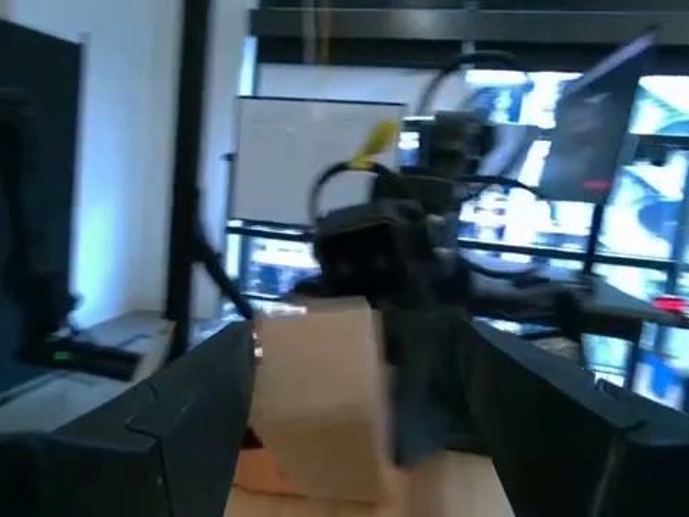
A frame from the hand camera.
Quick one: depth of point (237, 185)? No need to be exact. 3.4 m
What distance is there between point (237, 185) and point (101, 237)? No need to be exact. 1.1 m
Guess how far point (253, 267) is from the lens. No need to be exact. 3.6 m
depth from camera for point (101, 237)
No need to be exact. 2.6 m
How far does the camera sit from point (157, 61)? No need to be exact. 2.8 m
